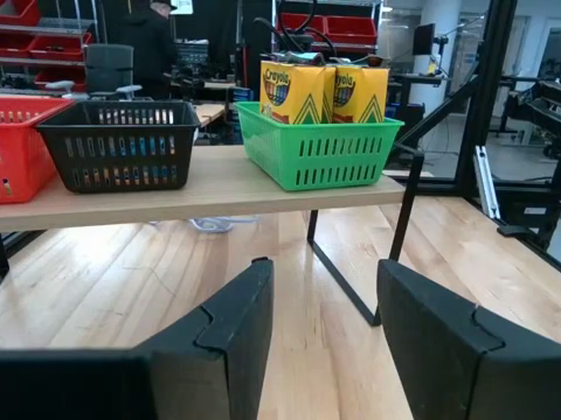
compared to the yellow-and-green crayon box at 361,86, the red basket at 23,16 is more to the left in this shot.
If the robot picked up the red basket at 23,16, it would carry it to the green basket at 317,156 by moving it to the right in the frame.
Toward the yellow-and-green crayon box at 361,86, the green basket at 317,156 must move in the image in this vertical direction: up.
